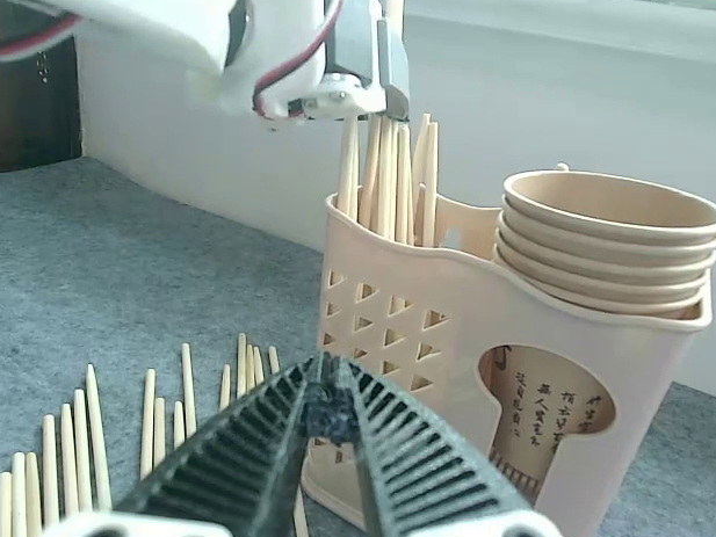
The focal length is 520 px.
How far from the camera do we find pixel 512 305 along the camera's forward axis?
18.3 cm

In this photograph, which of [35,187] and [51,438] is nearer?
[51,438]

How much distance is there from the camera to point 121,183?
657 mm

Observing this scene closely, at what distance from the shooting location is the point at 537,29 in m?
0.394

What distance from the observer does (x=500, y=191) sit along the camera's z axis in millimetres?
456

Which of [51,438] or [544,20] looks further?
[544,20]

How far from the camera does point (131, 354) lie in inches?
14.09

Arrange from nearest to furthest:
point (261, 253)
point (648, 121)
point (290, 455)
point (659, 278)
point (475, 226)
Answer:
point (290, 455)
point (659, 278)
point (475, 226)
point (648, 121)
point (261, 253)

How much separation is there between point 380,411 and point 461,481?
2.6 centimetres

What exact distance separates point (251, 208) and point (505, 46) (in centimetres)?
31.7

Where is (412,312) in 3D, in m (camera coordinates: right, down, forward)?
(0.022, 0.017, 0.207)

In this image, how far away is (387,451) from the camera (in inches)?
3.70

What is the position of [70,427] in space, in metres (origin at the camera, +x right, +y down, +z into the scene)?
(-0.157, 0.087, 0.289)

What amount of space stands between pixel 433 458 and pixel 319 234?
1.567ft

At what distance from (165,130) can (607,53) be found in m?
0.476

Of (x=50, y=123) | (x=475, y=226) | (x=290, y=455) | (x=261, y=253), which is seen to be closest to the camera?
(x=290, y=455)

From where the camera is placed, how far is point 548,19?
387mm

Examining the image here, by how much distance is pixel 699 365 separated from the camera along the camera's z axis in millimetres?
421

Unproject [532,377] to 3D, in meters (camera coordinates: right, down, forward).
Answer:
(0.066, 0.042, 0.199)

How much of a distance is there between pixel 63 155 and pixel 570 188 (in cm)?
67.3

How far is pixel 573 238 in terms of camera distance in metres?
0.166

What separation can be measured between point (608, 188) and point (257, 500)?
0.194 metres

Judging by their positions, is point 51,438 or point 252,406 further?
point 51,438
